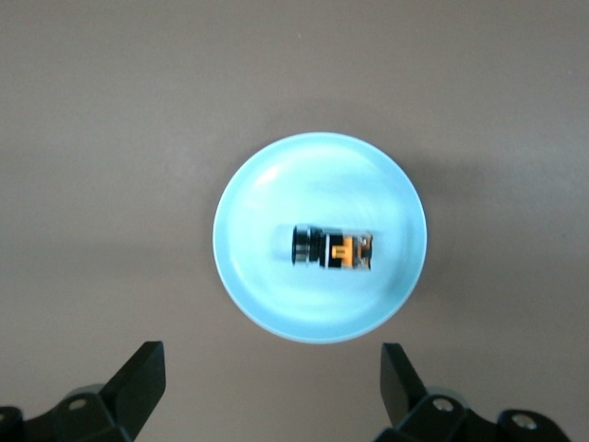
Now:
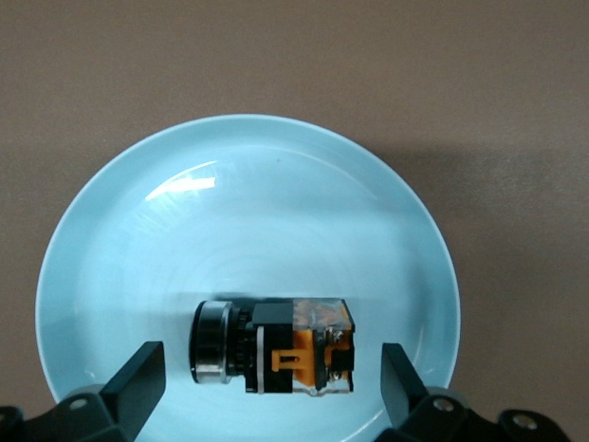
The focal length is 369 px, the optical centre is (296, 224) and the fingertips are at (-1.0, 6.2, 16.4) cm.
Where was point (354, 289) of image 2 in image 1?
[373, 225]
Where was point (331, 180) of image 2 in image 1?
[363, 167]
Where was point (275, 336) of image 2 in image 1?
[334, 239]
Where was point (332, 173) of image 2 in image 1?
[364, 164]
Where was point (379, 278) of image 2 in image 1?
[387, 221]
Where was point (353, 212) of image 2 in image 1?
[374, 186]
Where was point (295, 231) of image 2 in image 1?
[343, 193]
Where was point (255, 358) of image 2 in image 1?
[324, 250]
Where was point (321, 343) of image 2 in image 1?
[356, 244]
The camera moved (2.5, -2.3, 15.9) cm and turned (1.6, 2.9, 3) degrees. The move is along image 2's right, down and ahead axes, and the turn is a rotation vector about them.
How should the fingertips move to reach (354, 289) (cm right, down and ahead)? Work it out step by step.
In image 1: (373, 225)
Lens distortion: small
With the camera's turn undone = (373, 225) rotated by (-1.6, -2.9, -3) degrees = (354, 232)
Parallax in y = 232 − 289 = -57 px
Pixels from centre = 232 − 224 = 8 px
Depth = (focal length × move down − pixels from centre × move ahead) ÷ parallax = (369 × (-2.3) − 8 × 15.9) ÷ (-57) = (-848.7 − 127.2) ÷ (-57) = -975.9 ÷ (-57) = 17.1 cm
Right of the camera = (x − centre x) × depth ÷ focal length = (354 − 296) × 17.1 ÷ 369 = 2.7 cm
Down from the camera = (y − centre y) × depth ÷ focal length = (289 − 224) × 17.1 ÷ 369 = 3.0 cm
From the fingertips = (right, down, depth) − fingertips = (2.7, 3.0, 17.1) − (-1.0, 6.2, 16.4) = (3.7, -3.2, 0.7) cm
If I closed now, would that point be between the fingertips? no
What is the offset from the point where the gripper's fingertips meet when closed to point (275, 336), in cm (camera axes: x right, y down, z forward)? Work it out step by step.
In image 1: (334, 239)
Lens distortion: small
With the camera's turn undone = (334, 239) rotated by (-1.6, -2.9, -3) degrees = (316, 248)
Parallax in y = 248 − 336 = -88 px
Pixels from centre = 248 − 224 = 24 px
Depth = (focal length × move down − pixels from centre × move ahead) ÷ parallax = (369 × (-2.3) − 24 × 15.9) ÷ (-88) = (-848.7 − 381.6) ÷ (-88) = -1230.3 ÷ (-88) = 14.0 cm
Right of the camera = (x − centre x) × depth ÷ focal length = (275 − 296) × 14.0 ÷ 369 = -0.8 cm
Down from the camera = (y − centre y) × depth ÷ focal length = (336 − 224) × 14.0 ÷ 369 = 4.2 cm
From the fingertips = (right, down, depth) − fingertips = (-0.8, 4.2, 14.0) − (-1.0, 6.2, 16.4) = (0.2, -2.0, -2.4) cm
If I closed now, would that point be between the fingertips? no
